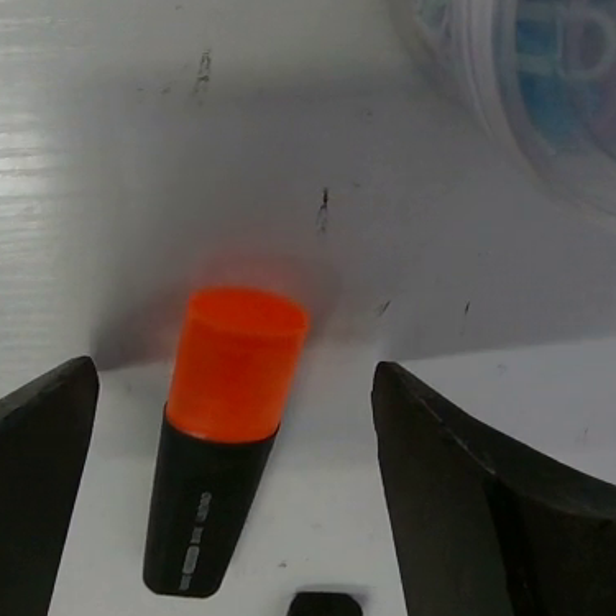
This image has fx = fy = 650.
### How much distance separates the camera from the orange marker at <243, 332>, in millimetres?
The orange marker at <243, 332> is at a depth of 134 millimetres.

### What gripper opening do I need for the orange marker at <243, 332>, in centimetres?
Edge to edge, the orange marker at <243, 332> spans 2.7 centimetres.

